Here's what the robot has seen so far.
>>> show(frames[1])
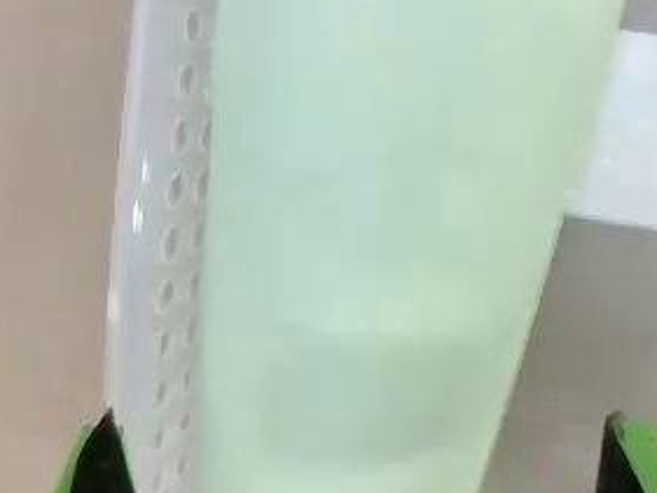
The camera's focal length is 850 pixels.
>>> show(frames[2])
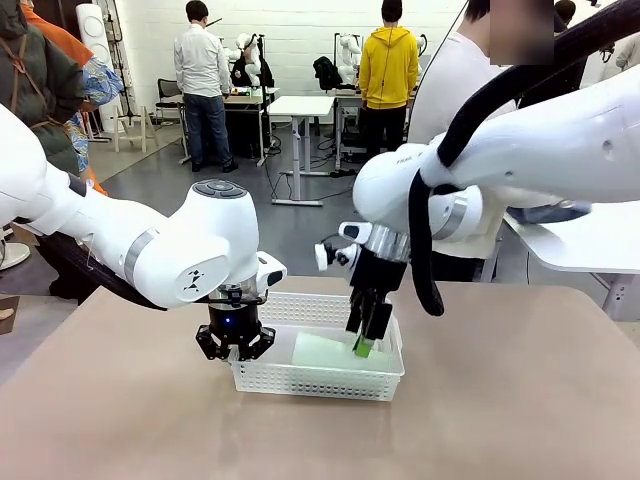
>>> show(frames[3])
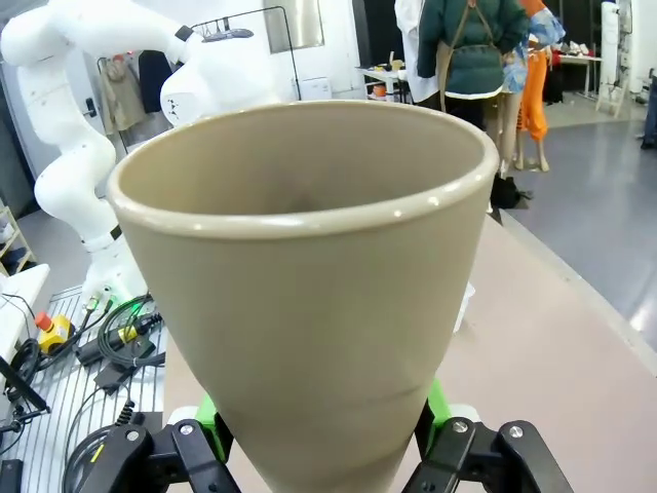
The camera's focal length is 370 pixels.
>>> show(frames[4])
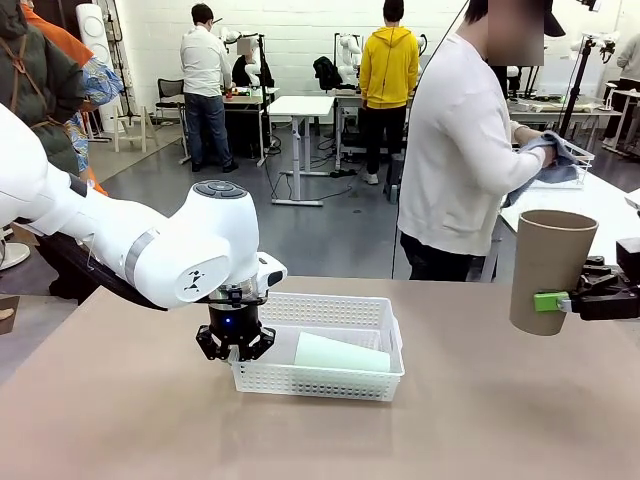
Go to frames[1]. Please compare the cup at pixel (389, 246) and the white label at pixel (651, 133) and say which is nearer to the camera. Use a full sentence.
In the depth comparison of the cup at pixel (389, 246) and the white label at pixel (651, 133), the closer one is the cup.

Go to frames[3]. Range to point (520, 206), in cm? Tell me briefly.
The distance between the lens and point (520, 206) is 223.3 centimeters.

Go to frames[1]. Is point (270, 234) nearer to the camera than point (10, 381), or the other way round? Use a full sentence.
Between point (10, 381) and point (270, 234), the lens is nearest to point (270, 234).

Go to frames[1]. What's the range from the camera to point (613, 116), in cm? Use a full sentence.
Relative to the camera, point (613, 116) sits at a depth of 21.4 centimeters.

